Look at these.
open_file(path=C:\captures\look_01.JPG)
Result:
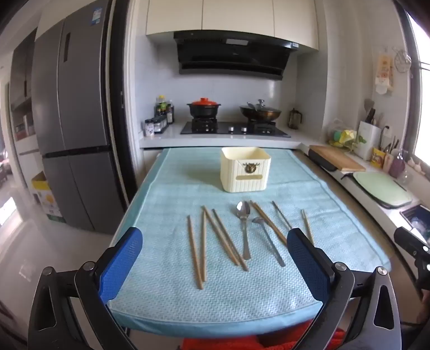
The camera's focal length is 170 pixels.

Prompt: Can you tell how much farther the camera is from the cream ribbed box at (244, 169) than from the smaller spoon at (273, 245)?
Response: roughly 186 millimetres

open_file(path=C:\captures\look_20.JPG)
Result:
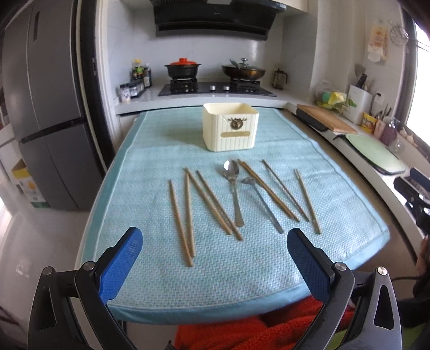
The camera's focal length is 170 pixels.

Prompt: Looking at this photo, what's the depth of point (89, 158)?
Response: roughly 883 millimetres

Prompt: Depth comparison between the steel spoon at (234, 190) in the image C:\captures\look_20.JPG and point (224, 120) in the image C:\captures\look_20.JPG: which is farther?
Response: point (224, 120) in the image C:\captures\look_20.JPG

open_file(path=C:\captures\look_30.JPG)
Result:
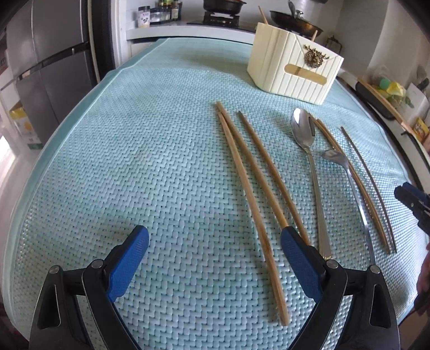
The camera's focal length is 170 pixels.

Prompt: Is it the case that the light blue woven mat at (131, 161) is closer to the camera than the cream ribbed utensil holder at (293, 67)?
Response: yep

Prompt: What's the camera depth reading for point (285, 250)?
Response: roughly 102 millimetres

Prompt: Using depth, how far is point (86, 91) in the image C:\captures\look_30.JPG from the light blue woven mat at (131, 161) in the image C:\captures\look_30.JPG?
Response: roughly 848 millimetres

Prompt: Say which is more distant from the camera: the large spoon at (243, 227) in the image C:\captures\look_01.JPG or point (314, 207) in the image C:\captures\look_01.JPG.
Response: point (314, 207) in the image C:\captures\look_01.JPG

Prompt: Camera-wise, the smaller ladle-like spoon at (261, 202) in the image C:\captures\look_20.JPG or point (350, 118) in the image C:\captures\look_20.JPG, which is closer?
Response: the smaller ladle-like spoon at (261, 202) in the image C:\captures\look_20.JPG

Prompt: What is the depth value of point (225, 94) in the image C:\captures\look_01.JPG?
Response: roughly 1400 millimetres

